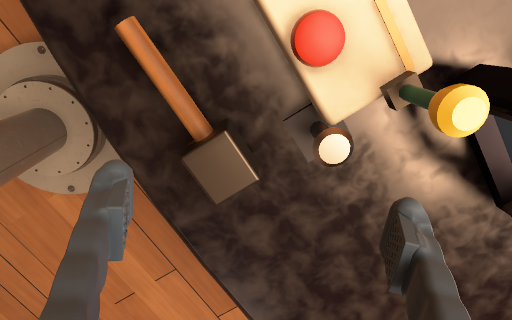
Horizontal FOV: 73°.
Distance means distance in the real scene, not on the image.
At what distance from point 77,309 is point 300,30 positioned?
33.6 centimetres

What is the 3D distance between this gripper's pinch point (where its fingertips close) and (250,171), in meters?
0.254

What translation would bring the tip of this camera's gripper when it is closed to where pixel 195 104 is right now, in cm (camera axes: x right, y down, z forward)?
(-7.8, -9.3, 25.8)

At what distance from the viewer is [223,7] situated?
42.4 cm

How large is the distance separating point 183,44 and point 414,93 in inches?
10.93

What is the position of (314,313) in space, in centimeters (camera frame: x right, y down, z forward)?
(10.0, 26.3, 59.3)

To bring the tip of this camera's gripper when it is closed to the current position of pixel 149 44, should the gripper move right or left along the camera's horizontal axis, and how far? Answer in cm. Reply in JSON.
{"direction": "left", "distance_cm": 12.5}

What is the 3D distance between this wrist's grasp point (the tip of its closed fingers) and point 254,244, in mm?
382

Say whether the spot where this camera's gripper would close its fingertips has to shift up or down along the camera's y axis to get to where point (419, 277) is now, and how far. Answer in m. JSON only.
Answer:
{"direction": "down", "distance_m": 0.019}

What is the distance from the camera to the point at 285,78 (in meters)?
0.456

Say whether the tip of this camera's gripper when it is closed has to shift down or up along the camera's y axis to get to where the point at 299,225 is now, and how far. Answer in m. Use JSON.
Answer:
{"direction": "down", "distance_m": 0.077}

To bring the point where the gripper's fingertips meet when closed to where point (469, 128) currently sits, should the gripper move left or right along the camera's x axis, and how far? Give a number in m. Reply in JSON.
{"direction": "right", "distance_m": 0.172}

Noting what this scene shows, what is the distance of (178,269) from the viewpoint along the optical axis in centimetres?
147.9

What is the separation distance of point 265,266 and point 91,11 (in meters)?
0.433

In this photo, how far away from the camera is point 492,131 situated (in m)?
0.467

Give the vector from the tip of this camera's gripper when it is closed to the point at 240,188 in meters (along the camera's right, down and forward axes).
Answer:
(-0.022, 0.013, 0.261)

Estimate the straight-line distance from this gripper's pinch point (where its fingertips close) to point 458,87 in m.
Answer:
0.209

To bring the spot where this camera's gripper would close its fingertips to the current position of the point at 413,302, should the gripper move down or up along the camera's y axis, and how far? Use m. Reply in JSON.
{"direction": "down", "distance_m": 0.028}

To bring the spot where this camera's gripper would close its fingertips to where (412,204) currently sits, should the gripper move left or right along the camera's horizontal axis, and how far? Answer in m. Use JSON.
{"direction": "right", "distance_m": 0.070}

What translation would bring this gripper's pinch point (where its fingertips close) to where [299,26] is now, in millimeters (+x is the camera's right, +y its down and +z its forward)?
(43, -163, 186)
